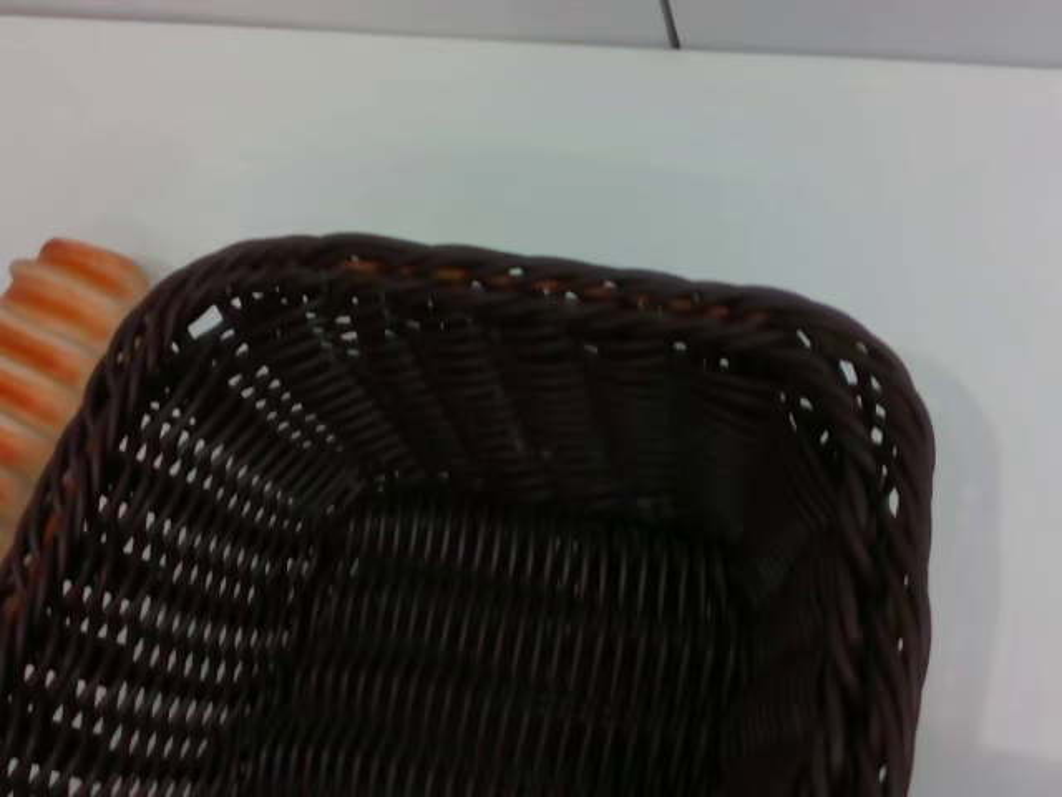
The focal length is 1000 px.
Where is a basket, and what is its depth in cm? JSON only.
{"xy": [500, 581], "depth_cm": 30.0}
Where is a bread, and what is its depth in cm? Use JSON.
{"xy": [50, 349], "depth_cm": 35.4}
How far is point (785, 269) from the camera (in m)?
0.324
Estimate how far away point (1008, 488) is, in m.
0.275
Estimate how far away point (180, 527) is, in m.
0.274
